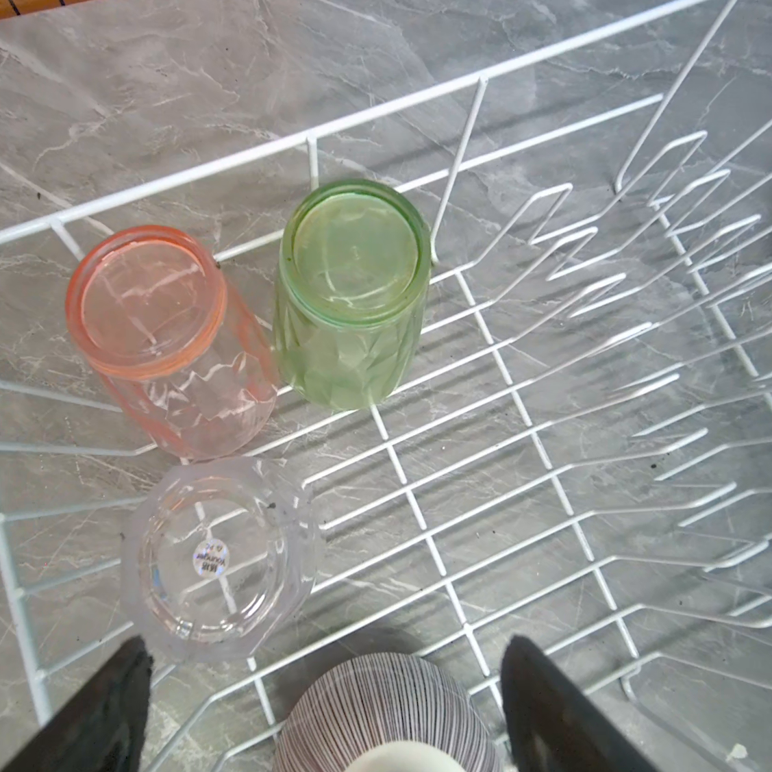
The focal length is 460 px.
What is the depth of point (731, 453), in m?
0.296
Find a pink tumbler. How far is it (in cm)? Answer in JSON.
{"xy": [170, 341], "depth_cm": 17.9}
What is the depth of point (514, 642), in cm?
9.4
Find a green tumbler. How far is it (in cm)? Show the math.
Position in the image: (349, 292)
Opposite edges: (275, 285), (425, 303)
Size in pixels = √((425 − 275)² + (303 − 285)²) = 151 px
True size ≈ 6.1 cm
Depth = focal length × true size / size in pixels = 460 × 6.1 / 151 = 18.6 cm
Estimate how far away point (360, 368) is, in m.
0.210
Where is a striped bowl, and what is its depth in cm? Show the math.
Position in the image: (388, 733)
Opposite edges: (278, 737), (490, 737)
Size in pixels = 490 − 278 = 212 px
True size ≈ 9.8 cm
Depth = focal length × true size / size in pixels = 460 × 9.8 / 212 = 21.3 cm
